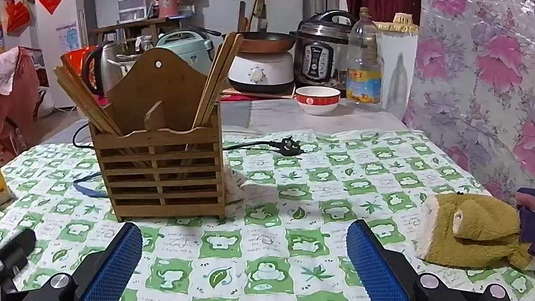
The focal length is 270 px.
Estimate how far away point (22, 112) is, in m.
1.508
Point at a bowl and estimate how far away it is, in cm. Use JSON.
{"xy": [316, 100], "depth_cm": 66.0}
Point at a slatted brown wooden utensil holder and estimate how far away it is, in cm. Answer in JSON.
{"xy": [154, 102], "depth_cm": 31.5}
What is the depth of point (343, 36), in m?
0.789
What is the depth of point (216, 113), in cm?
26.8
